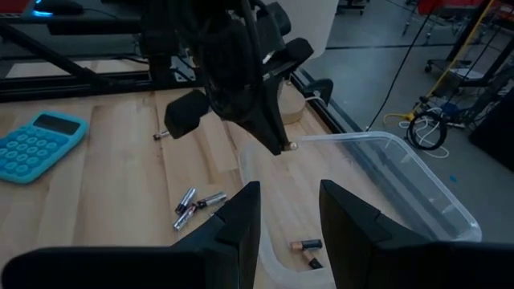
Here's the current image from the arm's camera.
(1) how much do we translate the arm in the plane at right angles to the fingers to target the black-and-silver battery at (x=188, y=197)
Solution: Roughly 13.1 cm to the left and 17.7 cm down.
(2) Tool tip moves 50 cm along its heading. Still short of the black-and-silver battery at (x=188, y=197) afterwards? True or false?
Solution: false
